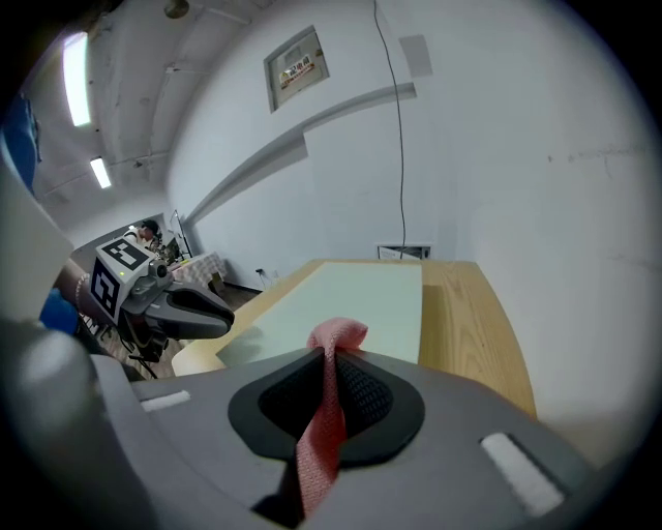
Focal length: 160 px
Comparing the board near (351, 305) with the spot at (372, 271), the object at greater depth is the spot at (372, 271).
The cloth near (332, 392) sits 8.6 cm from the camera.
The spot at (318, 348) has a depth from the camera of 10.4 cm.
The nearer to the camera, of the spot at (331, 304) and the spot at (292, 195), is the spot at (331, 304).
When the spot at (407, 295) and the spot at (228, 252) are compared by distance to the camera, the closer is the spot at (407, 295).
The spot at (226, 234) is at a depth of 192.1 cm.
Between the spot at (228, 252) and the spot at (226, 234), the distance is 30.1 cm.
